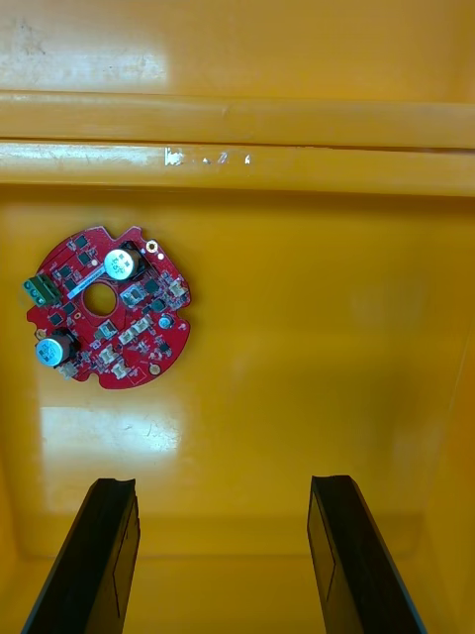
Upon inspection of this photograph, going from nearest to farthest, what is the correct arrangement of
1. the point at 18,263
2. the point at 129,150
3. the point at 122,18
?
1. the point at 129,150
2. the point at 122,18
3. the point at 18,263

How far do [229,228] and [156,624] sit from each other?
265mm

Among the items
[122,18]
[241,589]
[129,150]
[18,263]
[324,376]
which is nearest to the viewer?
[129,150]

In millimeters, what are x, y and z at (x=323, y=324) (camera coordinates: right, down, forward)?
(56, 10, 231)

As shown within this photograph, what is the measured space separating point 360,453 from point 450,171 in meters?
0.192

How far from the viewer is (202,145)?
14.0cm

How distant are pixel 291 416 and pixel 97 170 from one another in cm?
18.6

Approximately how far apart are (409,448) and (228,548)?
15.2cm

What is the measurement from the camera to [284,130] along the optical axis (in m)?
0.139

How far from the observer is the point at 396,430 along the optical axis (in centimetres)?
25.7

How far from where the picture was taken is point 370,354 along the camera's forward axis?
9.38 inches

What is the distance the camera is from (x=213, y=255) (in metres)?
0.217

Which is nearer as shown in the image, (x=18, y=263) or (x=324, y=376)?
(x=18, y=263)

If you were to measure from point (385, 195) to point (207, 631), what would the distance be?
0.290 meters

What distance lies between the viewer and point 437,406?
9.92 inches

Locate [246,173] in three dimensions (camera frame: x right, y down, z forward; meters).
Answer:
(0.007, -0.049, 0.143)

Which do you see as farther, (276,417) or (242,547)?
(242,547)

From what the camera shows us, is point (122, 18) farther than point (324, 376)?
No

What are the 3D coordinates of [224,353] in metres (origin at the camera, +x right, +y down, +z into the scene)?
(-0.002, 0.028, 0.236)

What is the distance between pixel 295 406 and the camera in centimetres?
25.0

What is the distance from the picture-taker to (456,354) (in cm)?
23.9

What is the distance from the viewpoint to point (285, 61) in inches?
7.38
